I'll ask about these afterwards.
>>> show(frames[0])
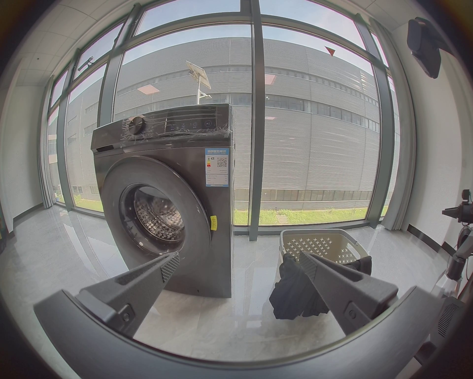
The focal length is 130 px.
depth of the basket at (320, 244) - 22.5 inches
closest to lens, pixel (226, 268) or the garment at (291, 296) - The garment at (291, 296)
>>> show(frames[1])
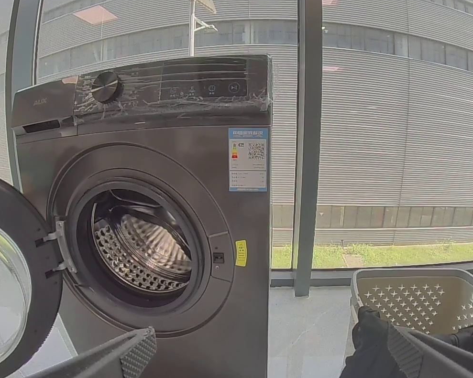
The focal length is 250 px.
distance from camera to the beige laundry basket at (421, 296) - 22.1 inches
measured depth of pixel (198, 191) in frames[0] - 14.6 inches
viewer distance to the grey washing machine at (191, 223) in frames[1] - 18.5 inches
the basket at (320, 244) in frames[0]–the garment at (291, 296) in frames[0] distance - 14.6 inches
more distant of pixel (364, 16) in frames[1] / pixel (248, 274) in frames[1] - Pixel (364, 16) in frames[1]
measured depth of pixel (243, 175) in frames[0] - 39.4 inches
